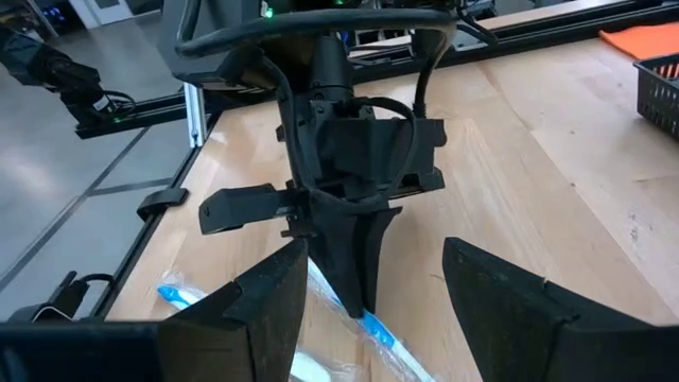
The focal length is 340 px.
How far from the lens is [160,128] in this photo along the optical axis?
59.0 cm

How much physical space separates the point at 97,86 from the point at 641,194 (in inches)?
30.56

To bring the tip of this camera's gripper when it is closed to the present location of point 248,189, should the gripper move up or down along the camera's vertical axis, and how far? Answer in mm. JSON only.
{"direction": "up", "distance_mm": 20}

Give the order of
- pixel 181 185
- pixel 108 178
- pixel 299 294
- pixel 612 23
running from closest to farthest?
pixel 299 294 < pixel 181 185 < pixel 612 23 < pixel 108 178

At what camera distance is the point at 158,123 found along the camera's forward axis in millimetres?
599

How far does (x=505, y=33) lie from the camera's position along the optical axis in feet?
1.79

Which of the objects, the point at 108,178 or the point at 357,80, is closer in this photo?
the point at 357,80

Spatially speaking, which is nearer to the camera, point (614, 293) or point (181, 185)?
point (614, 293)

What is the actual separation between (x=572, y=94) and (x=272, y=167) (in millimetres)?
371

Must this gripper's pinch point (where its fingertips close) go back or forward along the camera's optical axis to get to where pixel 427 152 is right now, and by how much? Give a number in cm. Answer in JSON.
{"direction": "forward", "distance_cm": 9.5}

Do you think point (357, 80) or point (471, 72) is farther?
point (357, 80)

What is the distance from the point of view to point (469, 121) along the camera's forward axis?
1.337 feet

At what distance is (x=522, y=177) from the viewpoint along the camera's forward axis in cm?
32.0

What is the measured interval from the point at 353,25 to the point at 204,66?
0.08 m

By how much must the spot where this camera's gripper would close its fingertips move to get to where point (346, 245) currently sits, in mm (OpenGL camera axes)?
(-7, -18, -123)

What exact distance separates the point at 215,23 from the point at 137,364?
0.560 ft

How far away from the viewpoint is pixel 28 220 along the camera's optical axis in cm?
199.9

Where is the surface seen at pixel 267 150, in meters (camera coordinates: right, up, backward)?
(-0.097, 0.056, -0.456)

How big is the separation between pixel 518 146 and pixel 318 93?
0.780 ft

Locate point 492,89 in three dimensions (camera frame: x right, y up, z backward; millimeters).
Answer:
(201, 136, -453)

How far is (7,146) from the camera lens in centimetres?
291.6

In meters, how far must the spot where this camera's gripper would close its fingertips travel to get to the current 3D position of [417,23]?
0.10

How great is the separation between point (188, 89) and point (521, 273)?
540 mm

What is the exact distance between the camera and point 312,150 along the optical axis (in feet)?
0.71

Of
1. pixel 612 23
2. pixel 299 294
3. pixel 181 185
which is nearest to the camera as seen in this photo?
pixel 299 294

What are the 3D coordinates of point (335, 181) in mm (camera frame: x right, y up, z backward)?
(-3, 6, -217)

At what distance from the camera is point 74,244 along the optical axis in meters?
1.73
